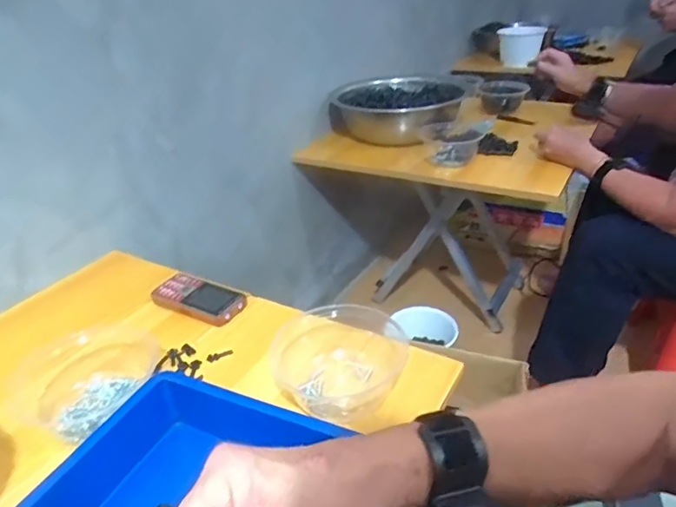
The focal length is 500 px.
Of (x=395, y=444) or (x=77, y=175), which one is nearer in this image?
(x=395, y=444)

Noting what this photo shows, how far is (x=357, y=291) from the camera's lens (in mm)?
1609

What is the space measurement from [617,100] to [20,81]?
1222mm

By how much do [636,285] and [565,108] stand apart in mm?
589

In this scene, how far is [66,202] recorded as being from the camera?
772 millimetres

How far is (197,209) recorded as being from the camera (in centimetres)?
102.2

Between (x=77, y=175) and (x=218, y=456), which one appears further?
(x=77, y=175)

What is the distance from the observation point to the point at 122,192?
856 millimetres

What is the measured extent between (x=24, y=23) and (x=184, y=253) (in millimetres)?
456

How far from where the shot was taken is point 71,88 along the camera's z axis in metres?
0.749

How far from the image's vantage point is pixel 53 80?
725 mm

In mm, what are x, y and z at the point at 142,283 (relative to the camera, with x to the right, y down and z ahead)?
(-303, 46, 778)

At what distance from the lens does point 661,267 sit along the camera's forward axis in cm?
83.5

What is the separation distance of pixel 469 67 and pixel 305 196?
1182mm

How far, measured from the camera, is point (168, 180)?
93.9 cm

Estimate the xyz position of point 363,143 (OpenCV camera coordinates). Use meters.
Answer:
(0.063, -0.270, 1.234)

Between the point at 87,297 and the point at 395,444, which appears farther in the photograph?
the point at 87,297

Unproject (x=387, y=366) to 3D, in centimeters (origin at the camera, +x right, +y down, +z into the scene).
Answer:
(5.3, 12.1, 53.7)

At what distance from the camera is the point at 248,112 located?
1.178 meters

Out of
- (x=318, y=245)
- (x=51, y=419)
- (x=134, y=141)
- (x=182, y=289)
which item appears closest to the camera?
(x=51, y=419)

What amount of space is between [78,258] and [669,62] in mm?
2333

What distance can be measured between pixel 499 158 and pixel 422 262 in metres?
0.670

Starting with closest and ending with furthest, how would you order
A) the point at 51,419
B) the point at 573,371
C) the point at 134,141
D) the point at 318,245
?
the point at 51,419 → the point at 134,141 → the point at 573,371 → the point at 318,245
